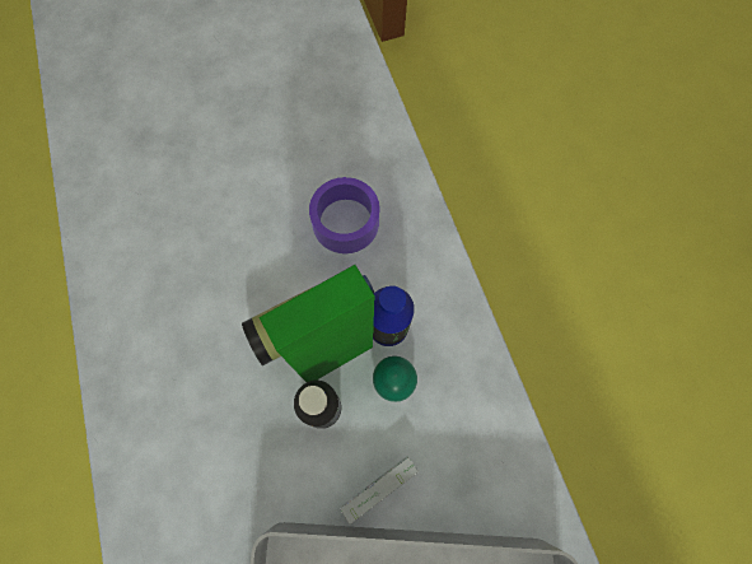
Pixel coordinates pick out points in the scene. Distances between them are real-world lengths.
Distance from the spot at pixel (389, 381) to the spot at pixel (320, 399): 0.11 meters
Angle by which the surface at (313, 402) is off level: 0 deg
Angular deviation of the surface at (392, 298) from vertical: 90 deg
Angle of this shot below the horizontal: 72 deg
